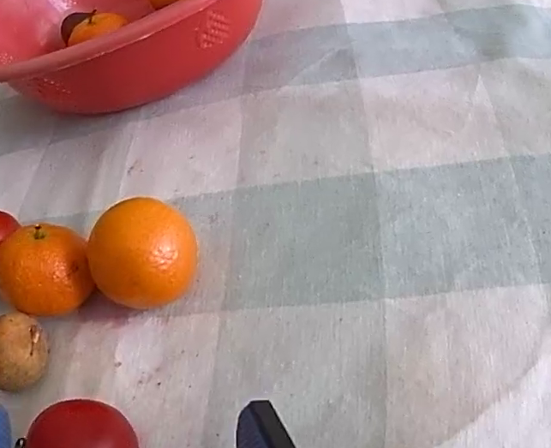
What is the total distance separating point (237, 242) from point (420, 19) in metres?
0.16

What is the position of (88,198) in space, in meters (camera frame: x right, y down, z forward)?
(-0.081, -0.012, 0.219)

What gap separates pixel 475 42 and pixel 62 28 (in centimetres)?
23.6

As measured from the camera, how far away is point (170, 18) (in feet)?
0.61

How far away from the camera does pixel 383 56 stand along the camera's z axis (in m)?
0.23

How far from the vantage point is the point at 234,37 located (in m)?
0.24

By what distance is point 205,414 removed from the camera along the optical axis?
0.484 feet

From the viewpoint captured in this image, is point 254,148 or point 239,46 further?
point 239,46

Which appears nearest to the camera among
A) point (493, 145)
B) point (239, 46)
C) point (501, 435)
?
point (501, 435)

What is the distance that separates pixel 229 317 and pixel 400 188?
7.6 centimetres

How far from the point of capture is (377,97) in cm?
21.7

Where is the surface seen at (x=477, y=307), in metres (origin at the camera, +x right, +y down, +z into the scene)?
(0.063, 0.023, 0.151)

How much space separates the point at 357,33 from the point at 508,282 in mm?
148

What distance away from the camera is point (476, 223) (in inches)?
6.67

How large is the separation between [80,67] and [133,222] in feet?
0.27

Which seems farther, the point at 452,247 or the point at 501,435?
the point at 452,247

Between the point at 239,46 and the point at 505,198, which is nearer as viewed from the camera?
the point at 505,198

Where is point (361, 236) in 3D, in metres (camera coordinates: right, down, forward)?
(0.029, 0.004, 0.176)

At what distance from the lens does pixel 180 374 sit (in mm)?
158

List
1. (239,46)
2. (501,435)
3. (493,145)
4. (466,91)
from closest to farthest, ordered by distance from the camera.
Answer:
(501,435)
(493,145)
(466,91)
(239,46)

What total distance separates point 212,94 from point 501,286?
0.507ft

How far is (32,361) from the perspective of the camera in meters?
0.16

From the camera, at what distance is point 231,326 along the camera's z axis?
165 mm
